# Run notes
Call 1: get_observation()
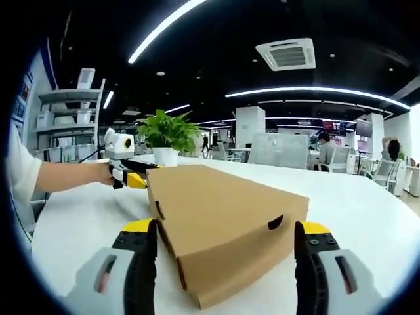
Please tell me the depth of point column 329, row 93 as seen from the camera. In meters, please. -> 2.95 metres
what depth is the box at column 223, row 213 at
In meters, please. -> 0.11 metres
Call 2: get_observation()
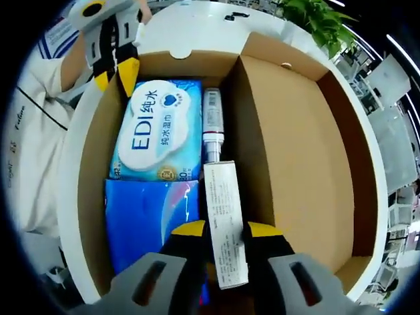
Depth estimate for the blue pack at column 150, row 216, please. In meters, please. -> 0.10 metres
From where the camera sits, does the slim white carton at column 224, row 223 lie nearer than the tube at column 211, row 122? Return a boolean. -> true
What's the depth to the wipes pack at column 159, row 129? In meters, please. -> 0.13 metres
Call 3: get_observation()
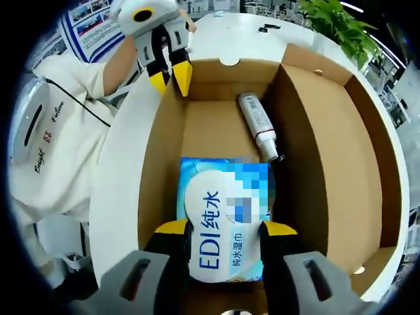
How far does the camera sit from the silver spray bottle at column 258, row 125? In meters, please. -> 0.19 metres
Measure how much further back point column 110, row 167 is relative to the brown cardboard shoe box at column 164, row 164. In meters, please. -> 0.05 metres
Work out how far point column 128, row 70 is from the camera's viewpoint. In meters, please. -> 0.24 metres
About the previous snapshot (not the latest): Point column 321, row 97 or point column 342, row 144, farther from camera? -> point column 321, row 97
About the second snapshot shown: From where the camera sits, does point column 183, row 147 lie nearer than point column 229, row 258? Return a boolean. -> false
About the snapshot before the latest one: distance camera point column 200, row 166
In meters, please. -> 0.14 metres
